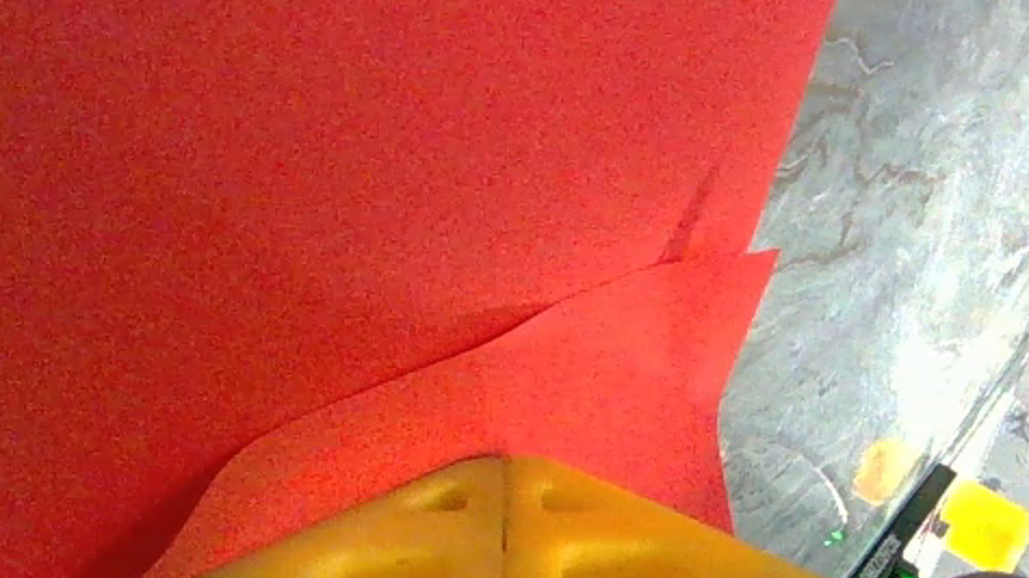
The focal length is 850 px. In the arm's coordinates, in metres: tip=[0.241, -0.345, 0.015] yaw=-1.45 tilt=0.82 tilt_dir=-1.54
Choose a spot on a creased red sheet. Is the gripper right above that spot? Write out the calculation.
Creased red sheet: pixel (313, 22)
Spot straight below the gripper: (484, 497)
Gap right in the image ≈ -0.017 m
Gap up in the image ≈ 0.058 m
Image right, in the arm's axes = (cos(yaw), sin(yaw)) = (cos(-1.45), sin(-1.45)) = (0.121, -0.993)
Image up, in the arm's axes = (-sin(yaw), cos(yaw)) = (0.993, 0.121)
Move = gap right · image right + gap up · image up = -0.017 · (0.121, -0.993) + 0.058 · (0.993, 0.121) = (0.056, 0.024) m
Goal = tip + move = (0.241, -0.345) + (0.056, 0.024) = (0.297, -0.321) m
Length of the move = √(0.056² + 0.024²) = 0.061 m
Lined up (within 0.02 m)? 0.061 ≥ 0.02, so no
